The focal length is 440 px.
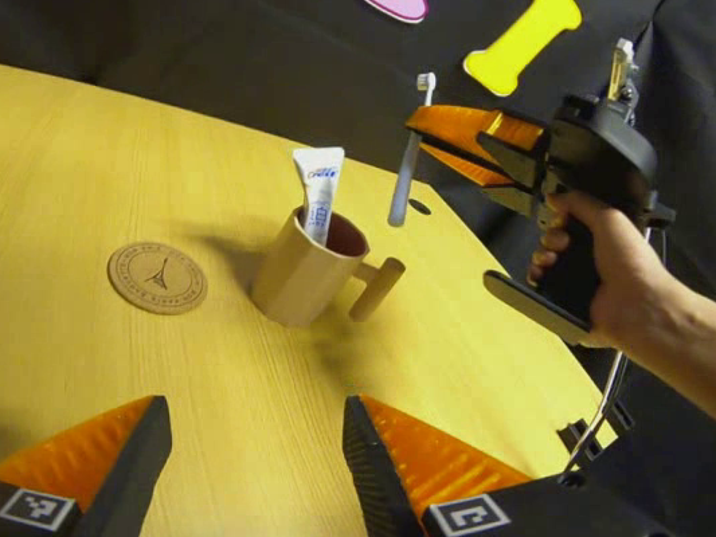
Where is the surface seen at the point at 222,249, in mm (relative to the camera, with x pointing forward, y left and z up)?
(424, 138, 21)

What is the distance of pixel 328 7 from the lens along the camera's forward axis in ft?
1.75

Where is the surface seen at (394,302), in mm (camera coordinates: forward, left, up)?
(522, -45, -48)

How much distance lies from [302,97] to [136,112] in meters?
0.28

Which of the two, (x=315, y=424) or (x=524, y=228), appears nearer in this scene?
(x=315, y=424)

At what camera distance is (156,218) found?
1.313 feet

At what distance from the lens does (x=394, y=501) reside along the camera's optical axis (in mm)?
95

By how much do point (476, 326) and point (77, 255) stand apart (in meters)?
0.50

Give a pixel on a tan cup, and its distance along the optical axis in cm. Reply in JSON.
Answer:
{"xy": [305, 271], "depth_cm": 35.6}

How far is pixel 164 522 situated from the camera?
197 mm

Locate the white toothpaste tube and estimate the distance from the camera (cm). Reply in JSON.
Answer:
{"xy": [320, 191], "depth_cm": 35.7}

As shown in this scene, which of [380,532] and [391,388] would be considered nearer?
[380,532]

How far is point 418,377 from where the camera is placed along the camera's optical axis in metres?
0.44

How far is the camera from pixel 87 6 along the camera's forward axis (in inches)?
15.50

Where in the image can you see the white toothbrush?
[400,196]

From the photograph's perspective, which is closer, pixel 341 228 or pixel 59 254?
pixel 59 254

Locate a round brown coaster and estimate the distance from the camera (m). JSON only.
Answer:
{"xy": [156, 277], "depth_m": 0.341}

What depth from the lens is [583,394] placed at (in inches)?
24.15

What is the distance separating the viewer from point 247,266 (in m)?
0.43

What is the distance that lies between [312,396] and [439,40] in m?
0.66

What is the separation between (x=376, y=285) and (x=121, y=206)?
26.8 centimetres
